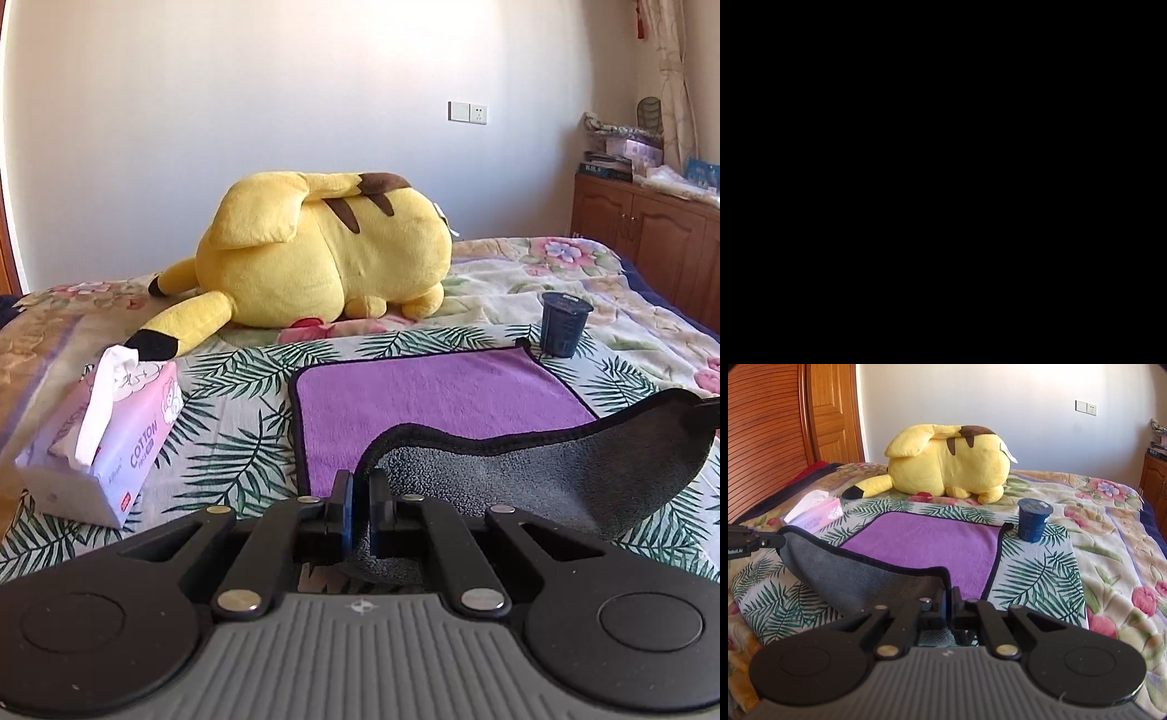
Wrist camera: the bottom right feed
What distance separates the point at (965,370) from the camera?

109.5 cm

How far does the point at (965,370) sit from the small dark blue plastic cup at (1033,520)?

145.7 cm

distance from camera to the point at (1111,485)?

60.8 cm

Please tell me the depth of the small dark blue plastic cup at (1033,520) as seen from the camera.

33.3 cm

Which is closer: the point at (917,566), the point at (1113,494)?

the point at (917,566)

